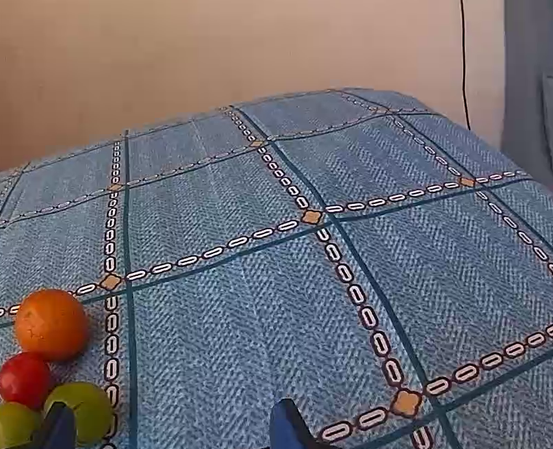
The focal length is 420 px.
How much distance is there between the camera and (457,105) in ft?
4.146

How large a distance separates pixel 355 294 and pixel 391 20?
1111 millimetres

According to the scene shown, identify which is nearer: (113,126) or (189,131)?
(189,131)

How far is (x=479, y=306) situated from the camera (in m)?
0.194

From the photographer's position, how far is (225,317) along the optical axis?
0.673 feet

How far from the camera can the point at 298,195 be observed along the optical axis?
27.9cm

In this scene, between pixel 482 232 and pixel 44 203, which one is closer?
pixel 482 232

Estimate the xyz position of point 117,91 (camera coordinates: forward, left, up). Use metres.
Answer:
(0.987, 0.382, 0.352)

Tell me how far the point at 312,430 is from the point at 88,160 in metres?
0.360

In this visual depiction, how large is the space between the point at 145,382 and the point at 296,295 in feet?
0.282

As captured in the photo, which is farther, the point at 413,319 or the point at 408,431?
the point at 413,319

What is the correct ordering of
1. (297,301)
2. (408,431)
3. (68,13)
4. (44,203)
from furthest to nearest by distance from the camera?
(68,13) > (44,203) > (297,301) > (408,431)

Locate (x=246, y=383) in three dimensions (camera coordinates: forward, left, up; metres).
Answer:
(0.171, 0.011, -0.067)

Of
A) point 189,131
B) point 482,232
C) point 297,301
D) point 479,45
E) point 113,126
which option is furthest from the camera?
point 479,45

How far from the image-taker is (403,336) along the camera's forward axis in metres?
0.183

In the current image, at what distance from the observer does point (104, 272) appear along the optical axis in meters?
0.241

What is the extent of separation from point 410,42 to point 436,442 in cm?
121.3

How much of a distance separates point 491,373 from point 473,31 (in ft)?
4.336

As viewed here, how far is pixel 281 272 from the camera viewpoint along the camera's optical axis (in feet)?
0.741

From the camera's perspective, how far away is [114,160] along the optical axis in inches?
15.37

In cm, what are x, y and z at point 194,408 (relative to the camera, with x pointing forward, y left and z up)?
(16.4, 3.3, -7.8)

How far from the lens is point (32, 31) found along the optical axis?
33.04 inches

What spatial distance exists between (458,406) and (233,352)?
0.104 metres
